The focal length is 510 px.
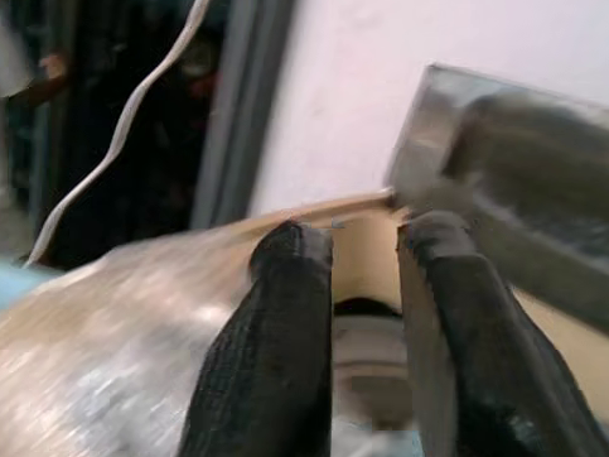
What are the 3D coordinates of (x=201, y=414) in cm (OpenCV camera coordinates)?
(-1.2, 2.1, 6.0)

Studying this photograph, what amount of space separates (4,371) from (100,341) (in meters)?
0.048

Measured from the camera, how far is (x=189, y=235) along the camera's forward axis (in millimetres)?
349

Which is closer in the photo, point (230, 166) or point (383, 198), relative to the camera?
point (383, 198)

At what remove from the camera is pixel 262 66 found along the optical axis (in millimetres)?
763

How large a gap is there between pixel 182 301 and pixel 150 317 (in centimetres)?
1.9

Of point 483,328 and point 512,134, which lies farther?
point 512,134

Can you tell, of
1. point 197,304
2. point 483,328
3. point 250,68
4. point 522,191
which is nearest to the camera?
point 483,328

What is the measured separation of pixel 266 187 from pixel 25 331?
0.603 metres

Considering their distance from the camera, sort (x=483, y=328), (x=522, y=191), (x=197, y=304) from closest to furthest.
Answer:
(x=483, y=328), (x=197, y=304), (x=522, y=191)

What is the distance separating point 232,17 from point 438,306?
2.511 ft

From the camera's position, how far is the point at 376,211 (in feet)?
1.591

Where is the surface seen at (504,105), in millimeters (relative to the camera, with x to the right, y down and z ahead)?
(171, -105, 421)

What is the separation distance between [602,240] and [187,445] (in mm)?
402

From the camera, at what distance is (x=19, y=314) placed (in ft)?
0.955

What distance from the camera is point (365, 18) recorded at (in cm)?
66.1

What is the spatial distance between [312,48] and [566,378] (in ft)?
2.413

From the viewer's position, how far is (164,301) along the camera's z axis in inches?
11.49

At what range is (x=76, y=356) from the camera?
0.870 feet

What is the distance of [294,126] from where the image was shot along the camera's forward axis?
800 mm

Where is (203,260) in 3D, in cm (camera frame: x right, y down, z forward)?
(-6.2, 2.0, 32.2)

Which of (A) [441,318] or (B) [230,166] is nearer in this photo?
(A) [441,318]

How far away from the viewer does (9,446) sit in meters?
0.244
